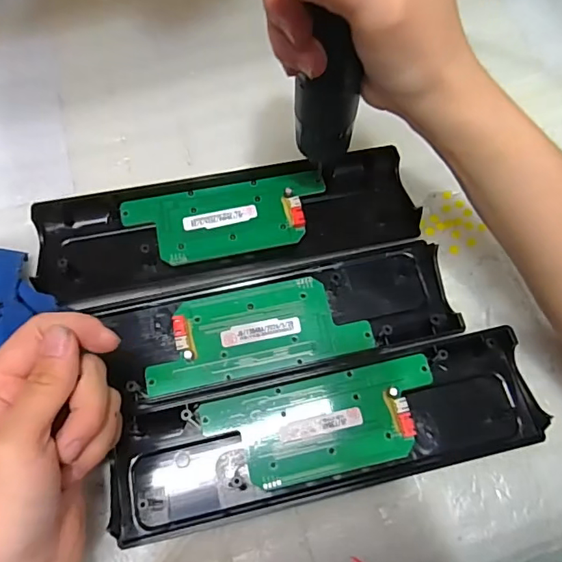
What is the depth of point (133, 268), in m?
0.328
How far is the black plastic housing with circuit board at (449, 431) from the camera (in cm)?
29.0
